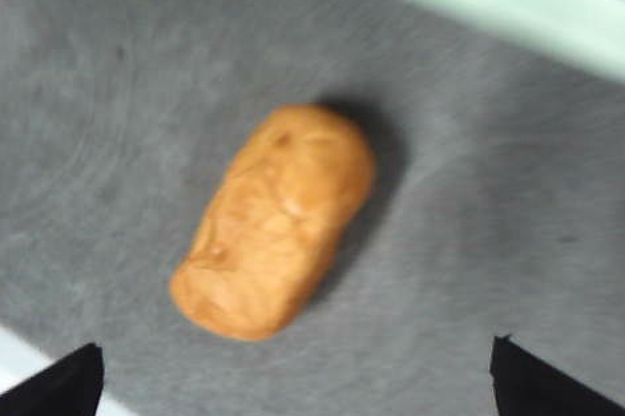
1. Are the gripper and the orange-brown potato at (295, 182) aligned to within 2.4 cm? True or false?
True
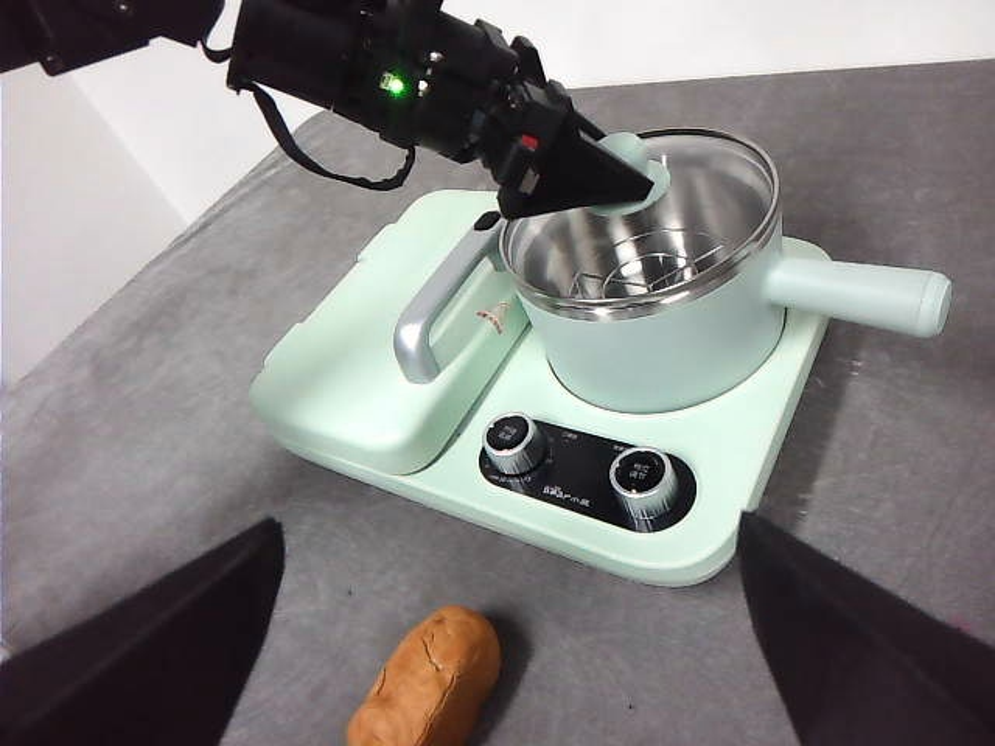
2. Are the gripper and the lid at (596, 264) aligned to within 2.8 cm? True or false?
False
